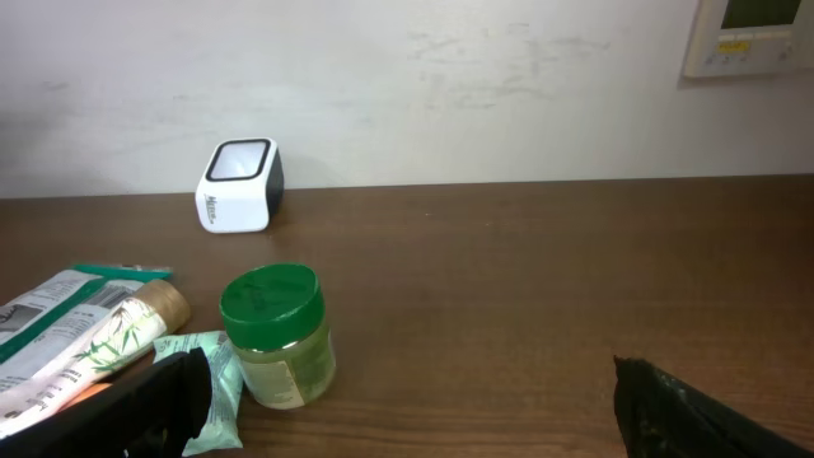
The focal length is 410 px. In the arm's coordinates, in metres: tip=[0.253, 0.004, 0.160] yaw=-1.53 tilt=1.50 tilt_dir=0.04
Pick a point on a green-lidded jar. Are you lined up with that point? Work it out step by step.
Green-lidded jar: pixel (272, 304)
Spot straight below the gripper: below the picture
Offset right in the picture: about -0.091 m
Offset up in the picture: about 0.143 m
Picture right, in the arm's axes = (cos(yaw), sin(yaw)) = (cos(-1.53), sin(-1.53)) = (0.041, -0.999)
Picture up, in the arm's axes = (-sin(yaw), cos(yaw)) = (0.999, 0.041)
Move = offset right * picture right + offset up * picture up = -0.091 * (0.041, -0.999) + 0.143 * (0.999, 0.041) = (0.139, 0.097) m
Goal = tip + move = (0.253, 0.004) + (0.139, 0.097) = (0.392, 0.101) m
Distance to move = sqrt(0.139^2 + 0.097^2) = 0.169 m
Lined up (within 0.02 m)? 0.169 >= 0.02, so no
